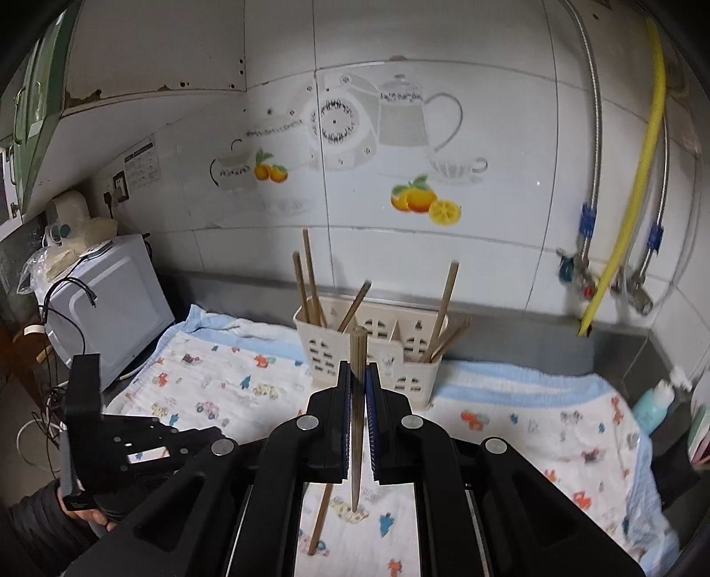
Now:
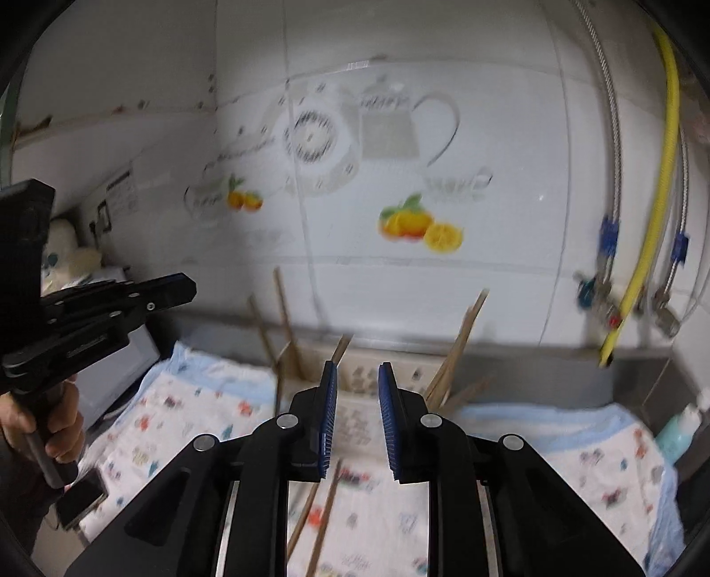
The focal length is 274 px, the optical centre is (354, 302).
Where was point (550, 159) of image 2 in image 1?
[539, 152]
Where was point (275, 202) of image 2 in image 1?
[299, 175]
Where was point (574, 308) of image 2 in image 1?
[556, 280]
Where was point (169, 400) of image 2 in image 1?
[186, 357]
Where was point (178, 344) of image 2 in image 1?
[193, 307]
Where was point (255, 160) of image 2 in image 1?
[282, 137]
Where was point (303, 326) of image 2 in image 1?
[322, 283]
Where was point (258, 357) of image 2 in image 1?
[274, 315]
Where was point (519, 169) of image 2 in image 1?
[511, 159]
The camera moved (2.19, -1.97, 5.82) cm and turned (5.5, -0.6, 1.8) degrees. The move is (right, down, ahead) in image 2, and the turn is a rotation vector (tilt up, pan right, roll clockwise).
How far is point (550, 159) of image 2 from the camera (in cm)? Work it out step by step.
Same point in image 1: (539, 152)
Lens distortion: too large to triangulate
Depth by eye ~ 21.2 cm
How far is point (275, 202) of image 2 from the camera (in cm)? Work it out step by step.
Same point in image 1: (299, 175)
Lens distortion: too large to triangulate
Depth by eye ~ 34.0 cm
